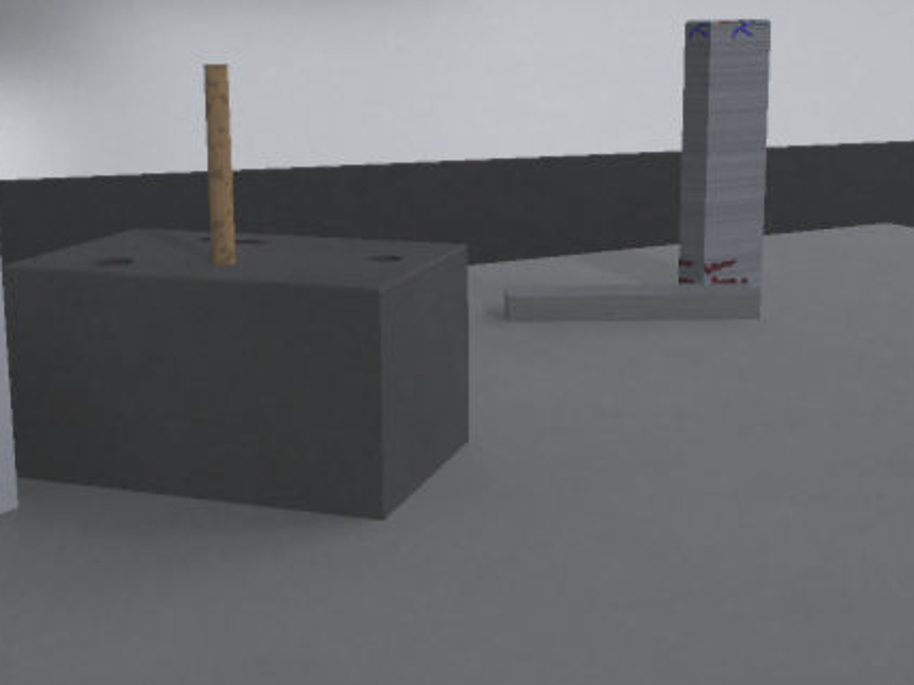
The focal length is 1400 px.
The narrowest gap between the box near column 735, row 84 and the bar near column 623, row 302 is 10 mm.
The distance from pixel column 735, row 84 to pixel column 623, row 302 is 80 mm.
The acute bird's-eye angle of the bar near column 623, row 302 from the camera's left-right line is 2°.
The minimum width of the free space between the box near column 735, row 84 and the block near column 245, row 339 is 164 mm.
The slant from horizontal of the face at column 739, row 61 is 90°.
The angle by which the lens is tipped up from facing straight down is 77°.
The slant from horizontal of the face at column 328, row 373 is 90°.
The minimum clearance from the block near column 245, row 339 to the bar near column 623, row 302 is 115 mm.
